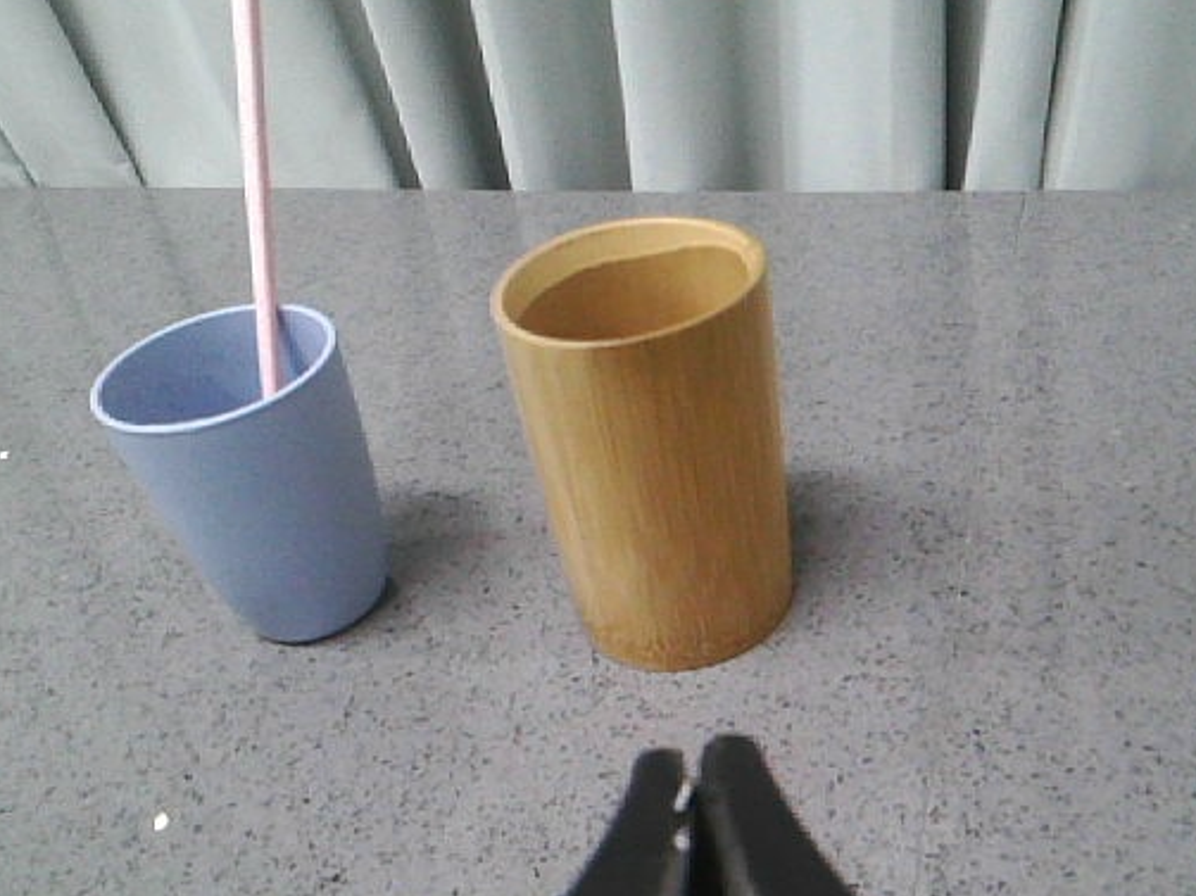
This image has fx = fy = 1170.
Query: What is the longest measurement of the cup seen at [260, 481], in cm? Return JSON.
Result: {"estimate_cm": 12}
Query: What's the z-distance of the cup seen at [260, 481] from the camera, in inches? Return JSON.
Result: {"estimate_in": 15}
